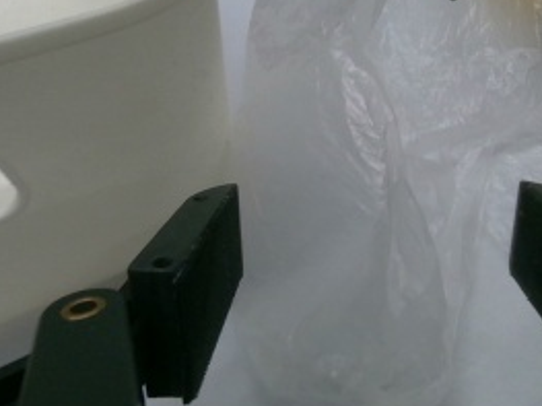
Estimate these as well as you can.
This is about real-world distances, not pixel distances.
Distance (the point at (347, 314), the point at (17, 351)): 10.5 centimetres
depth to the point at (421, 17): 24.2 centimetres
less depth (the point at (347, 314) vs the point at (264, 126)): the point at (347, 314)
the point at (102, 227) z-depth: 13.5 centimetres
the point at (196, 170) distance from viewpoint: 13.7 centimetres
the point at (17, 351) distance from viewpoint: 15.3 centimetres
the point at (11, 357) z-depth: 15.2 centimetres
